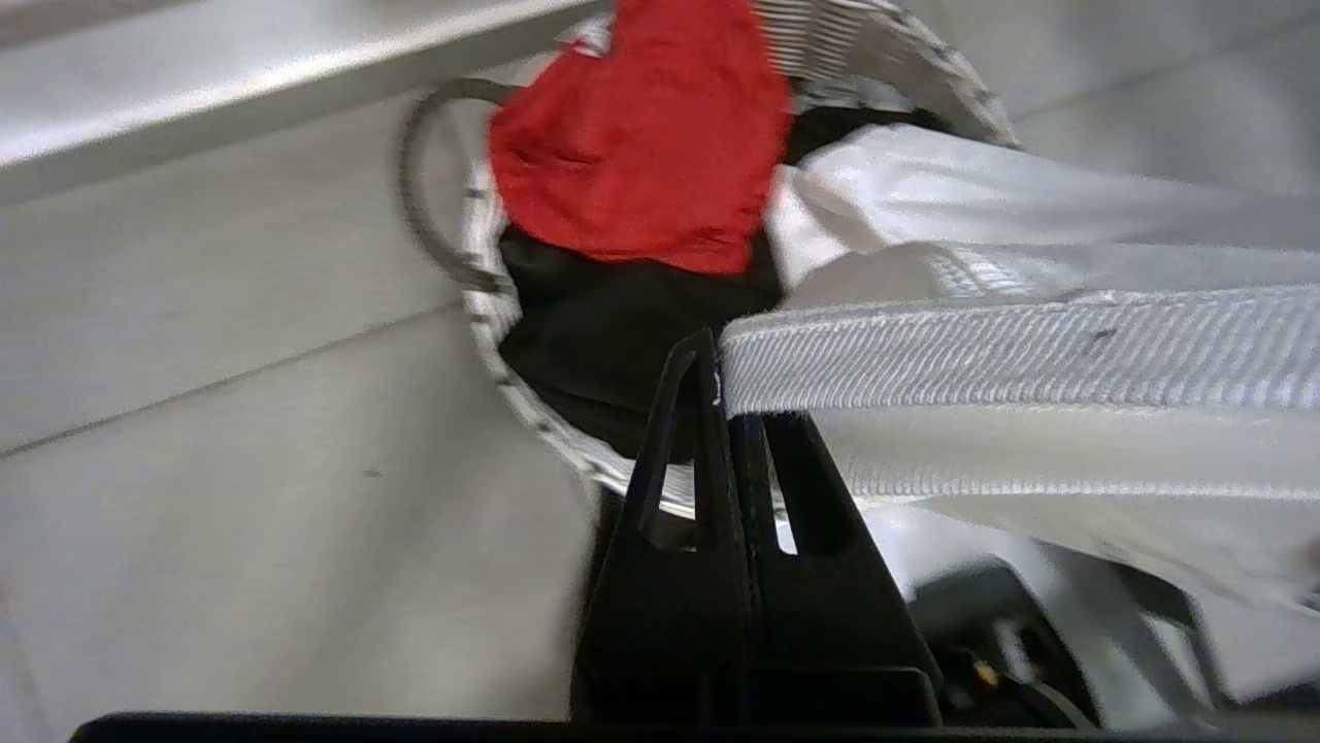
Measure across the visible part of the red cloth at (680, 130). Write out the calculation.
Physical size ≈ 18.0 cm
Edges: (500, 109), (781, 143)
Size in pixels = √((781 − 500)² + (143 − 109)²) = 283 px
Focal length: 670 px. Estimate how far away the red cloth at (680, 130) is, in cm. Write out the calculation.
Depth = focal length × physical size ÷ size in pixels = 670 × 18.0 ÷ 283 = 42.6 cm
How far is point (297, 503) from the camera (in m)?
0.731
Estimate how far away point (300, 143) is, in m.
0.737
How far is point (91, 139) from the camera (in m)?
0.649
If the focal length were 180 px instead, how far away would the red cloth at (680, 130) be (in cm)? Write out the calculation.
Depth = focal length × physical size ÷ size in pixels = 180 × 18.0 ÷ 283 = 11.4 cm
